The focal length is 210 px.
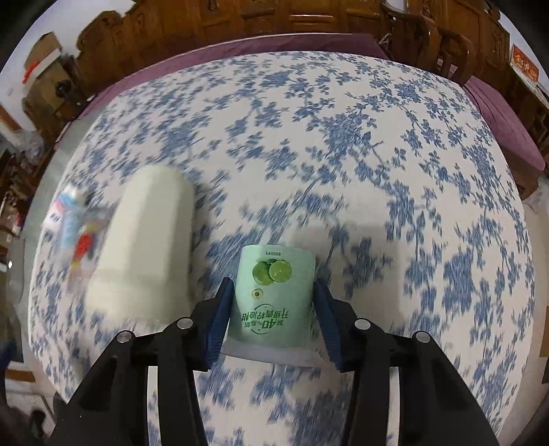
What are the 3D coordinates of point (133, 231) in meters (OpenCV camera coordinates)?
(-0.099, 0.000, 0.126)

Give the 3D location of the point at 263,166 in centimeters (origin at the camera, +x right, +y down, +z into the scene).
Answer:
(-1.1, -7.0, 22.0)

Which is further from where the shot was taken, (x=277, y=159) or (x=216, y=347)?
(x=277, y=159)

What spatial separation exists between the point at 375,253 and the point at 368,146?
0.126 m

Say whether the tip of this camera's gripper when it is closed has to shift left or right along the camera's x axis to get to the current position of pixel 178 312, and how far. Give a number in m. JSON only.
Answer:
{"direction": "left", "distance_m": 0.068}

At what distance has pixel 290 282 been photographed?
0.339 ft

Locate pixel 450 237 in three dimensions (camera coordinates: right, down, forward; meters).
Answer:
(0.181, 0.006, 0.161)

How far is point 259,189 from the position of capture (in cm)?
21.1

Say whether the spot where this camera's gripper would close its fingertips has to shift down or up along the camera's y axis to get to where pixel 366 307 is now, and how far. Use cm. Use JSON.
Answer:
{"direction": "down", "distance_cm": 2.6}

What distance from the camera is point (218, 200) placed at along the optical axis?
21.3 centimetres

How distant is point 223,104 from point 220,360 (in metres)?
0.334

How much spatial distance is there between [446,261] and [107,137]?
624 mm

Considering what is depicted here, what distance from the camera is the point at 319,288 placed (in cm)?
10.7

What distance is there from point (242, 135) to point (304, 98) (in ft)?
0.358

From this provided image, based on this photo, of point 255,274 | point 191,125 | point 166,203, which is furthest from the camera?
point 191,125

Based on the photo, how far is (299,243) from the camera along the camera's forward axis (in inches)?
7.26

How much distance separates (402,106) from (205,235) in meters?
0.327

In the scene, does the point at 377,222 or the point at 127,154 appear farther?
the point at 127,154

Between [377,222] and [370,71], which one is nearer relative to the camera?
[377,222]

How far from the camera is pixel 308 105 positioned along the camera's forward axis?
9.85 inches

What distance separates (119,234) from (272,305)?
0.119 metres

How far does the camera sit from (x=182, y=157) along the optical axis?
248 millimetres

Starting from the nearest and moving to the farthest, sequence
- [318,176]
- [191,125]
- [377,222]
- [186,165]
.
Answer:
[377,222], [318,176], [186,165], [191,125]

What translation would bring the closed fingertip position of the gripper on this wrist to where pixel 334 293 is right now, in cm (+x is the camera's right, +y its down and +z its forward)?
(4.9, 1.5, 3.5)

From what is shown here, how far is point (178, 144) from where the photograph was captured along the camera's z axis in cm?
26.0

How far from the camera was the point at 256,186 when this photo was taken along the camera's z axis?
212 millimetres

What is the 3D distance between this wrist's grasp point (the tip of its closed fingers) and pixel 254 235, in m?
0.075
